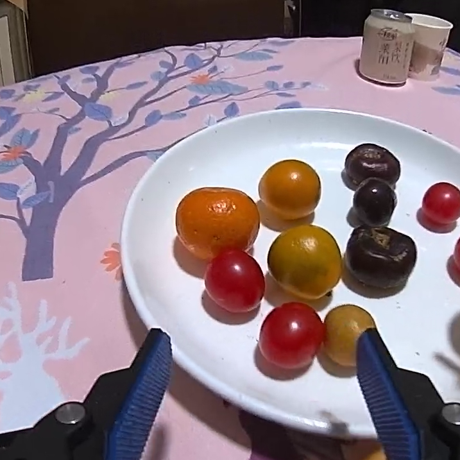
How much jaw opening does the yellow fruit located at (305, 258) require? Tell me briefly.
Approximately 3.5 cm.
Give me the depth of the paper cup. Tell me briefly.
It's about 42.2 cm away.
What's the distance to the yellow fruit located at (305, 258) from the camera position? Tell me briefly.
Roughly 18.8 cm.
